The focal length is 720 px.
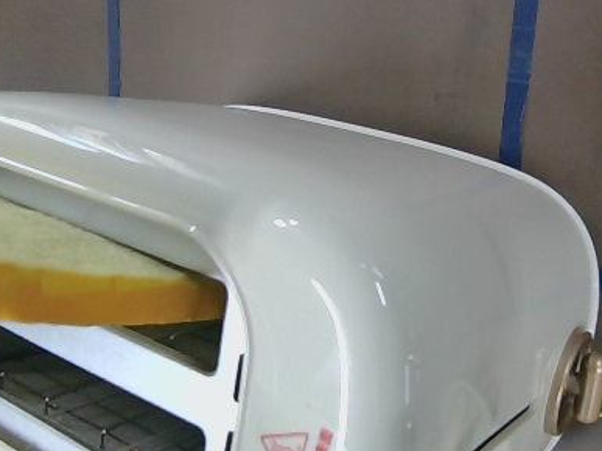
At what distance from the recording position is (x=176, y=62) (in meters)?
0.403

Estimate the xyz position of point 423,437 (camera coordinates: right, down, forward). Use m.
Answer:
(0.029, 0.050, 0.165)

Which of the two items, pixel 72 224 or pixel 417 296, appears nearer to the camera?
pixel 417 296

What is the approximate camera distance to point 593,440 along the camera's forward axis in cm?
29.2

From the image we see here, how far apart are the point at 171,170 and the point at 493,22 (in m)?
0.167

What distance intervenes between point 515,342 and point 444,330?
0.140 feet

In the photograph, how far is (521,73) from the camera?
290 millimetres

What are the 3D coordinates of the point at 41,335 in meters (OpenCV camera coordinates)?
(-0.080, 0.034, 0.232)

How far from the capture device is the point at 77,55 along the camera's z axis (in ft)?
1.477

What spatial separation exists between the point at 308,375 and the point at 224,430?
37 millimetres

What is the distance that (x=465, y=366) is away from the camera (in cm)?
17.9

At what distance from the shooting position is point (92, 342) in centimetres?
21.8

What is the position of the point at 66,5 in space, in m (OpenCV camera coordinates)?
(-0.138, -0.130, 0.449)

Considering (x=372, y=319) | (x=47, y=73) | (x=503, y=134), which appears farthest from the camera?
(x=47, y=73)

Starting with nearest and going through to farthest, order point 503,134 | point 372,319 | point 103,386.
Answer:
point 372,319, point 103,386, point 503,134

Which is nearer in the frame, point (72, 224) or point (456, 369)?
point (456, 369)

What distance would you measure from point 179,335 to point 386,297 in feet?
0.249

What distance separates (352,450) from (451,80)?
194 mm

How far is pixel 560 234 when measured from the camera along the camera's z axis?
0.830 ft

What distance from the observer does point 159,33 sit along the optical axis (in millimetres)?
407

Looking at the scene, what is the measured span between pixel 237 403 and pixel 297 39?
8.48 inches

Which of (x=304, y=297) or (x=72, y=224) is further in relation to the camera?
(x=72, y=224)

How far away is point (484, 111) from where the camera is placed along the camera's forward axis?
302 mm
